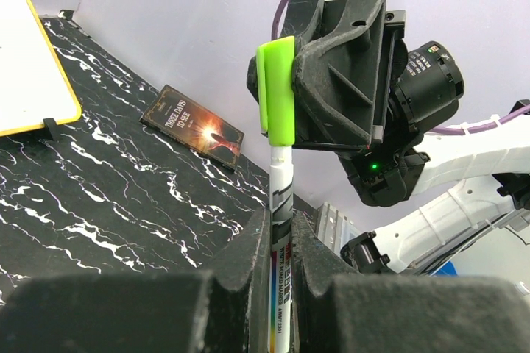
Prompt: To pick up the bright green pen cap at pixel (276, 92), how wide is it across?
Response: Around 0.013 m

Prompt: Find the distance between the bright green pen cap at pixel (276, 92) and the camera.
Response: Around 0.122 m

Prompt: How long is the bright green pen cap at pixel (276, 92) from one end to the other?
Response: Around 0.041 m

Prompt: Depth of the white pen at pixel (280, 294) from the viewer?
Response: Around 0.125 m

